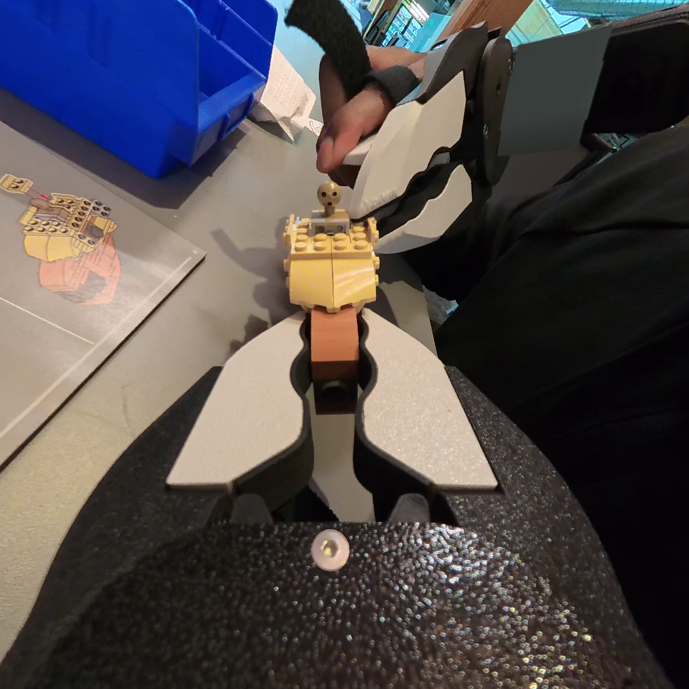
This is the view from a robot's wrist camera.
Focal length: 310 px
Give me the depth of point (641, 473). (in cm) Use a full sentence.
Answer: Relative to the camera, point (641, 473) sits at a depth of 19 cm.
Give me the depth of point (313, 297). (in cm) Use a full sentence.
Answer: Relative to the camera, point (313, 297) sits at a depth of 11 cm.
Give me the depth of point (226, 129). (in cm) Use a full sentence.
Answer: Relative to the camera, point (226, 129) sits at a depth of 24 cm.
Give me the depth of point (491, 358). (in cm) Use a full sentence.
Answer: Relative to the camera, point (491, 358) sits at a depth of 29 cm.
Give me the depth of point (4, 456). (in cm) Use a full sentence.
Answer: Relative to the camera, point (4, 456) sits at a depth of 10 cm.
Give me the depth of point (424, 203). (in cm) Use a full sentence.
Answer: Relative to the camera, point (424, 203) sits at a depth of 15 cm.
